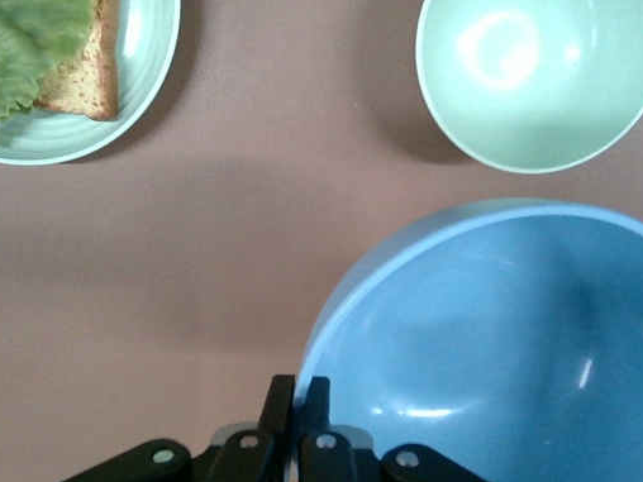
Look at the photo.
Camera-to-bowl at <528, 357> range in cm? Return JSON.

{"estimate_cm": 18.7}

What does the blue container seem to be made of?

Smooth, glossy plastic

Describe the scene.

A black gripper is at the rim of a large blue bowl in the lower right, on a plain brownish-pink surface. A pale green bowl sits at the upper right. At the upper left, a pale green plate holds a slice of bread and a green lettuce leaf, partly out of view.

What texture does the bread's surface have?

Porous and speckled, with small holes

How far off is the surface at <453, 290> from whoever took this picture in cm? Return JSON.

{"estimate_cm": 18.0}

